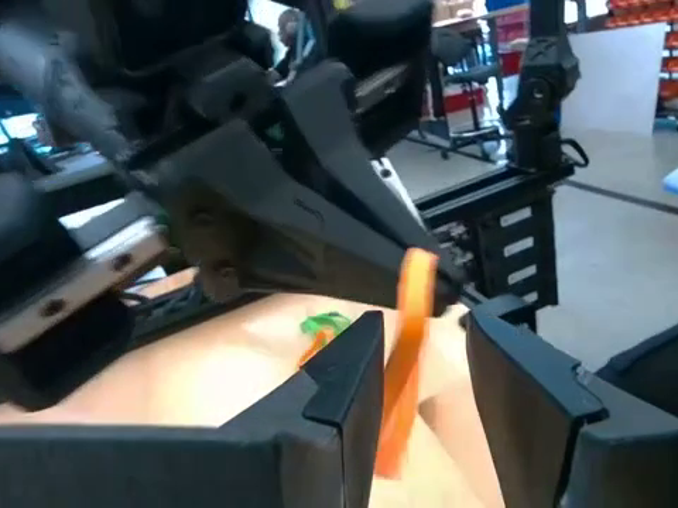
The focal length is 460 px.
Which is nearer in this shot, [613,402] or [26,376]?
[613,402]

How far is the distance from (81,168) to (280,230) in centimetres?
75.3

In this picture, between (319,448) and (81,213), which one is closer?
(319,448)

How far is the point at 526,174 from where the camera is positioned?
23.02 inches

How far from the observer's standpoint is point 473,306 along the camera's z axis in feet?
1.283

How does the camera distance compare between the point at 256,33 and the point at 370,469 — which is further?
the point at 256,33

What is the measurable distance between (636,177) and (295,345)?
261.0 cm

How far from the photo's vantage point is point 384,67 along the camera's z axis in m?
0.186

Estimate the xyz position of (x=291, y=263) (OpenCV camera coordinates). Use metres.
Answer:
(-0.014, 0.003, 0.141)

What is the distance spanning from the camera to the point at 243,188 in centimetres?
12.6

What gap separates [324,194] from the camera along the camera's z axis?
14.2cm

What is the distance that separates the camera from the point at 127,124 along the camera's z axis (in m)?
0.137

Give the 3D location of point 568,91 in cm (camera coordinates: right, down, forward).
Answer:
(28.8, -20.5, 54.6)

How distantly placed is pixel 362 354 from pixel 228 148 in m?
0.073

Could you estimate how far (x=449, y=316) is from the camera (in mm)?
388

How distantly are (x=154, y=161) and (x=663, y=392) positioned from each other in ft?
1.842

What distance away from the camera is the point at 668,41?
9.182 ft

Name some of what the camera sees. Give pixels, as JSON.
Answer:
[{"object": "orange band", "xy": [406, 346]}]
